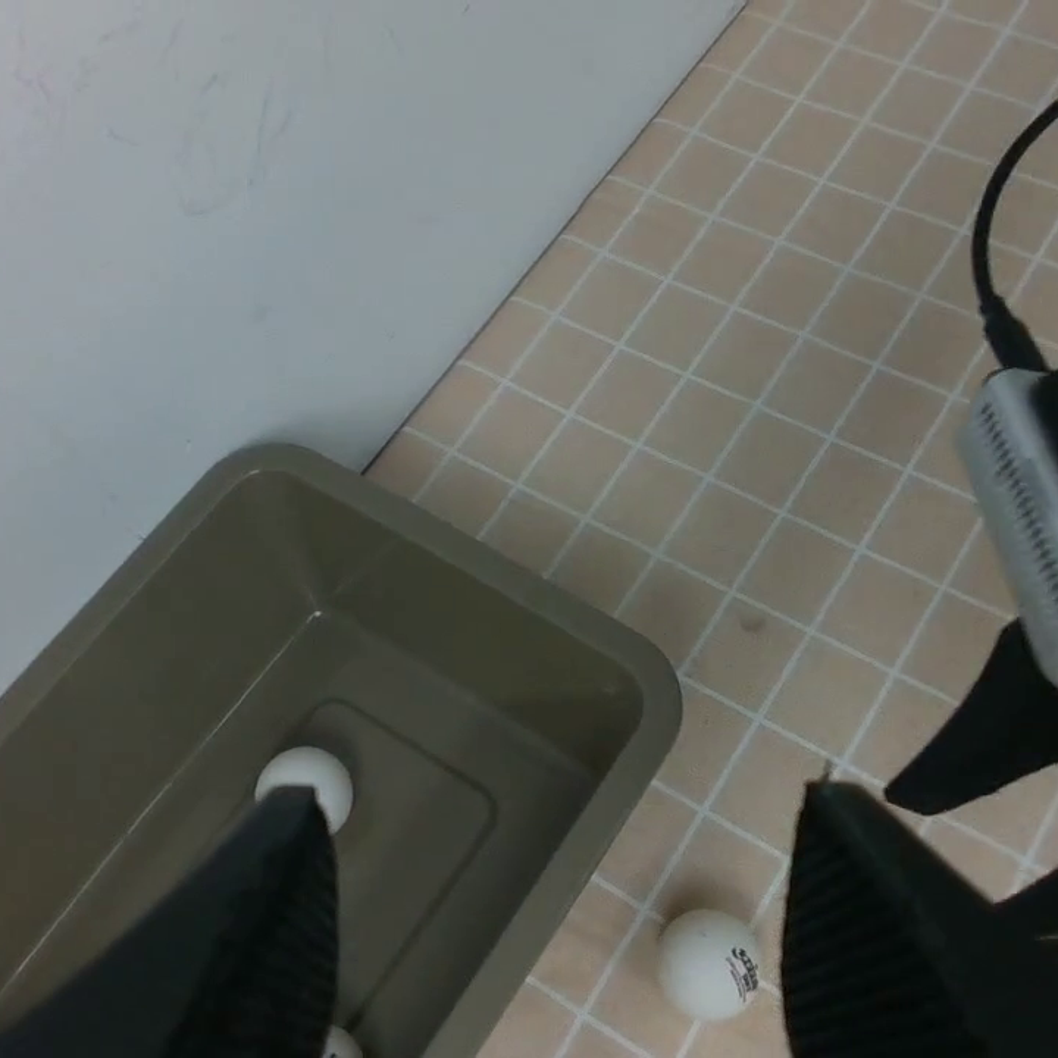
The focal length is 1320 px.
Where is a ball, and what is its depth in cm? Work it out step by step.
Position in the image: (709, 945)
Endpoints: (659, 965), (757, 965)
Size in the image = 757 − 659 = 98 px
True size ≈ 3.6 cm
Depth = focal length × true size ÷ size in the image = 1320 × 3.6 ÷ 98 = 48.5 cm
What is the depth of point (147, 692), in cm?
54.0
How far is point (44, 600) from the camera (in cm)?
51.0
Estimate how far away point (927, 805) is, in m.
0.404
